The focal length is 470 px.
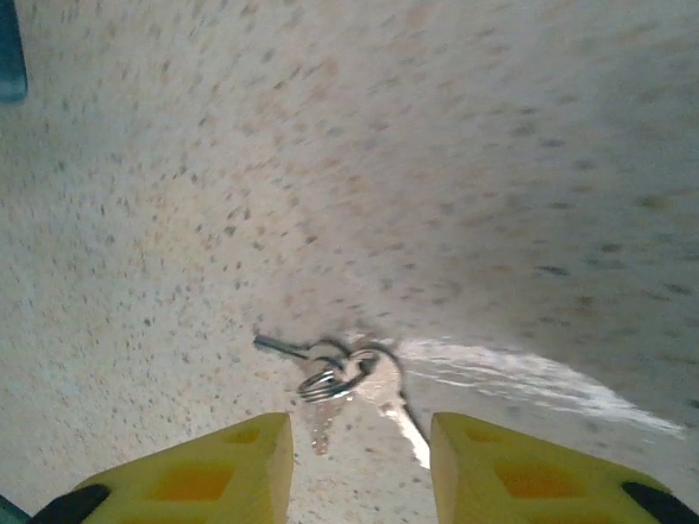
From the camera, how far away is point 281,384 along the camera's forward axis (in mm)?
158

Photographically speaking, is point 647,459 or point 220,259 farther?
point 220,259

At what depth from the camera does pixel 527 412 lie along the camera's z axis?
112 mm

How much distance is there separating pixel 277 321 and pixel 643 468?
10.4cm

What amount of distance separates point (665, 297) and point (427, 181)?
0.178 ft

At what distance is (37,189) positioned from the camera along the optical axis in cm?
21.0

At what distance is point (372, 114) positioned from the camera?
112 mm

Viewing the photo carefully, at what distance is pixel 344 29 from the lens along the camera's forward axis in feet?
0.360

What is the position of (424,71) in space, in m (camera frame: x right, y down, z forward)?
(0.017, -0.042, 0.103)

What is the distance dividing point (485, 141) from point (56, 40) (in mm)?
165

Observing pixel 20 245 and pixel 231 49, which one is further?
pixel 20 245

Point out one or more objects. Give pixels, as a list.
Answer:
- ring (323, 385)

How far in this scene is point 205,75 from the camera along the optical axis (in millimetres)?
137

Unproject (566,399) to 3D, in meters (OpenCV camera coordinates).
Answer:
(0.050, 0.032, 0.106)

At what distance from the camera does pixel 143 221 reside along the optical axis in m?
0.174

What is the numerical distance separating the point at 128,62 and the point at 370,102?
0.093 metres

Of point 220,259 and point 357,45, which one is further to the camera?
point 220,259

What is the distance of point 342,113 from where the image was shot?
0.381ft
